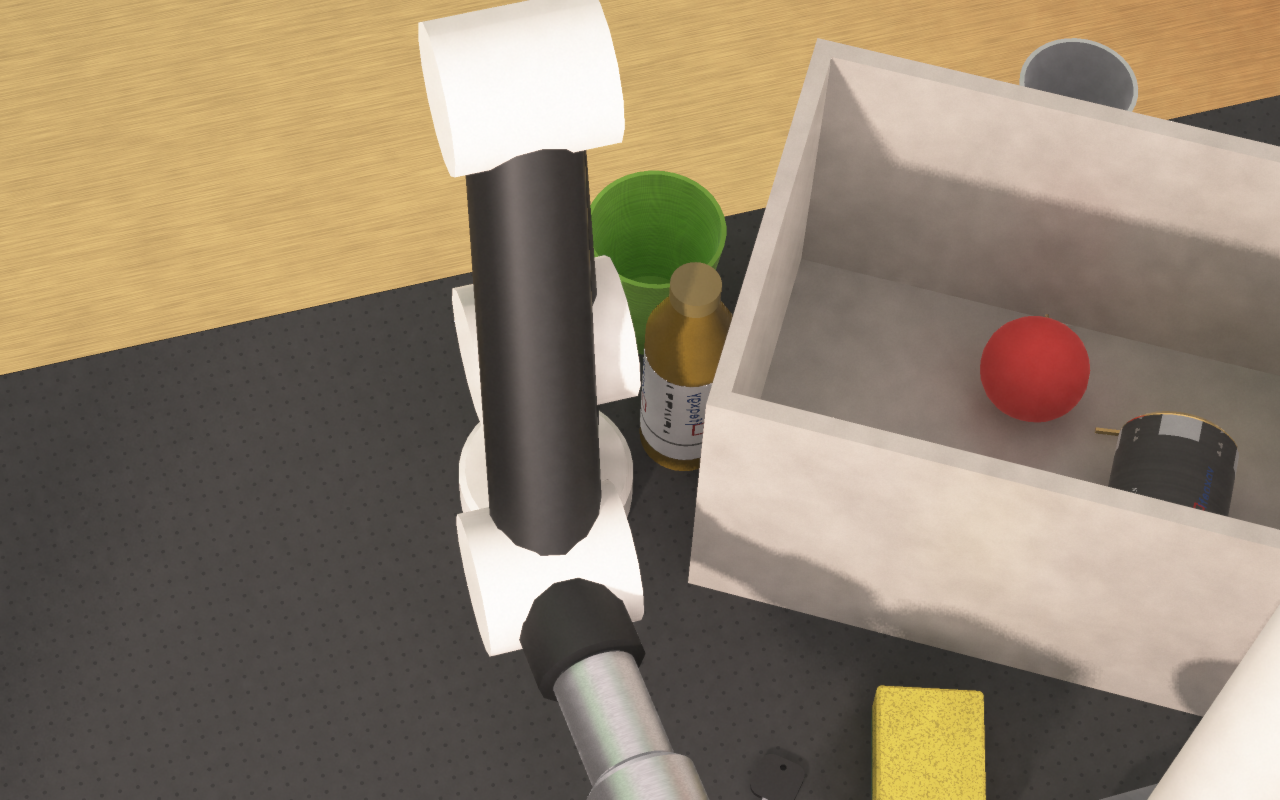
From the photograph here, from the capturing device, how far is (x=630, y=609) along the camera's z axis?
4.773ft

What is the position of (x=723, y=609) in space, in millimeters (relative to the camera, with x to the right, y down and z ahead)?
(51, 128, 1590)

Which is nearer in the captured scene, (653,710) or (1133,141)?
(653,710)

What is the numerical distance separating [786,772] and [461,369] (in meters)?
0.341

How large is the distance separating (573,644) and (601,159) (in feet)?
4.539

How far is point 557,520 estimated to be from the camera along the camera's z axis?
1424mm

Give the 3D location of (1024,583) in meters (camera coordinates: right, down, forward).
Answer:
(0.219, 0.105, 1.482)

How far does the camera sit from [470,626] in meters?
1.579

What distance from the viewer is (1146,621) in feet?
4.860

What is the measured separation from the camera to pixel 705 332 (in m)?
1.516

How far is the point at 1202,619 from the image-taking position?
146.2cm

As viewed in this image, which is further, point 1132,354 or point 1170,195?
point 1132,354

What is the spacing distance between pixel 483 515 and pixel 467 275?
294mm

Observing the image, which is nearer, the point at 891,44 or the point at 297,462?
the point at 297,462

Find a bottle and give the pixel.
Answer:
(682,366)

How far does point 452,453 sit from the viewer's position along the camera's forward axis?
1639mm

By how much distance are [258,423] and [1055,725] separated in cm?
53.0

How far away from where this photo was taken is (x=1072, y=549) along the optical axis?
1.434 meters
